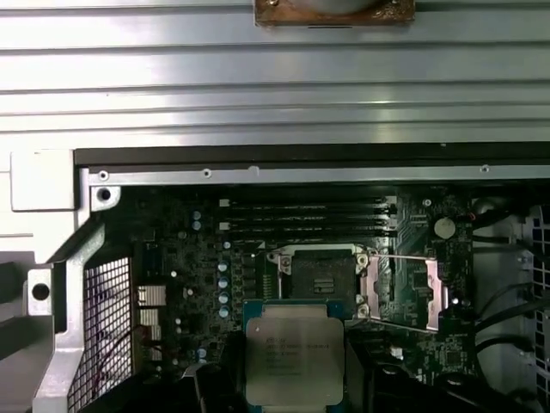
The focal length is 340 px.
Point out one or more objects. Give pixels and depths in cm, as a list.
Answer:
- socket [320,280]: 31.4 cm
- cpu [294,357]: 14.9 cm

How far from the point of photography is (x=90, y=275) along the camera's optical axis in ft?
0.635

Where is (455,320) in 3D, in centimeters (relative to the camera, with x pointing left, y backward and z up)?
(-17.2, -31.9, -10.3)

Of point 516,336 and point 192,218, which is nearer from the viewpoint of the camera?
point 192,218

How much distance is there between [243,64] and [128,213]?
20.2cm

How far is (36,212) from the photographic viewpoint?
164 millimetres

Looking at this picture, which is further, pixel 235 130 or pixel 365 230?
pixel 235 130

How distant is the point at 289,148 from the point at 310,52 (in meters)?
0.217

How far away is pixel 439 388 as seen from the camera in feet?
0.340

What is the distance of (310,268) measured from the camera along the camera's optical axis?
0.313 m

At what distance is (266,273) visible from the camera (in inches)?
12.36

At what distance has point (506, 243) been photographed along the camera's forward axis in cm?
33.5

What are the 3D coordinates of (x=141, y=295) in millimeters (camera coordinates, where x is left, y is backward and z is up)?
(111, -283, -70)

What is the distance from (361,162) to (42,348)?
13.53 inches

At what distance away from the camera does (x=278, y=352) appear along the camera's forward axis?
0.149m

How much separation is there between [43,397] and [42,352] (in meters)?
0.202

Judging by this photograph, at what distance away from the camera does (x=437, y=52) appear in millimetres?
340
